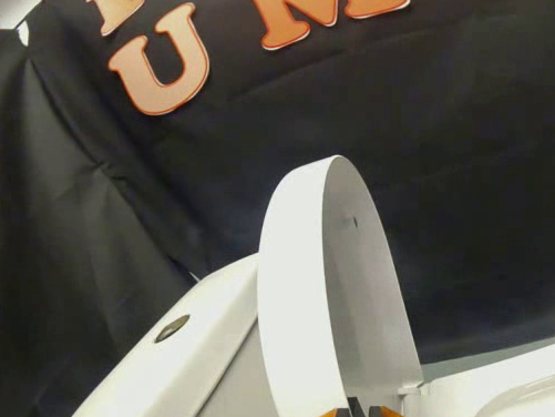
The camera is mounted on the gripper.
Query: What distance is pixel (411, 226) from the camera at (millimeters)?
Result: 974
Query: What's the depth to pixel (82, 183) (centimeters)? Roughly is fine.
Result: 109
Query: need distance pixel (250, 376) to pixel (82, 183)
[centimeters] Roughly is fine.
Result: 105
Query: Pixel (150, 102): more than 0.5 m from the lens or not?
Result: yes
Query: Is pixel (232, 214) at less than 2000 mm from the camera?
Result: yes
